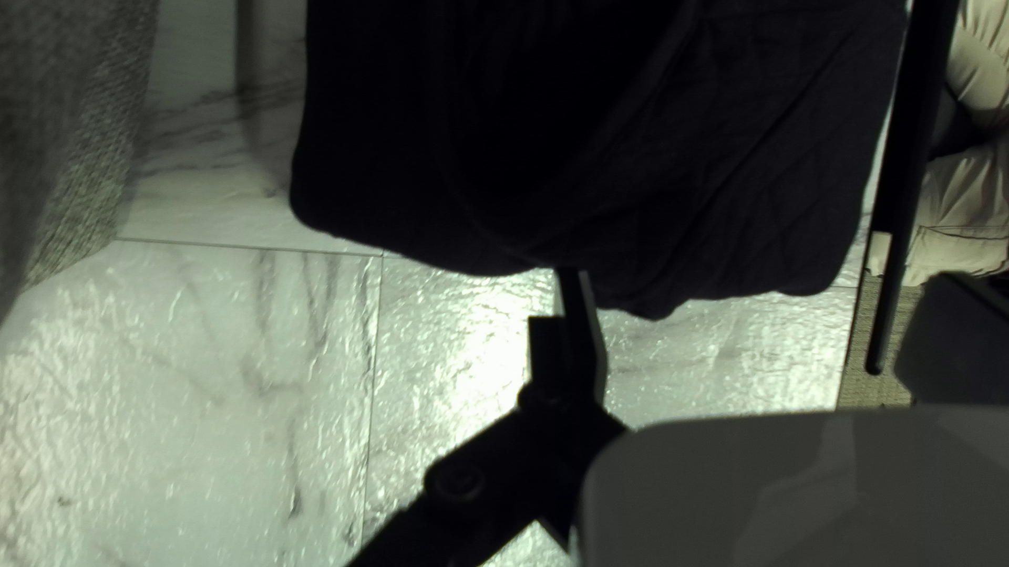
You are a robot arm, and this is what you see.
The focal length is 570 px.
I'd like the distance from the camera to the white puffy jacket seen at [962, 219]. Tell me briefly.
The white puffy jacket seen at [962, 219] sits about 921 mm away.
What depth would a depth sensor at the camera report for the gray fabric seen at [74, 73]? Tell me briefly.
It's about 119 mm away.
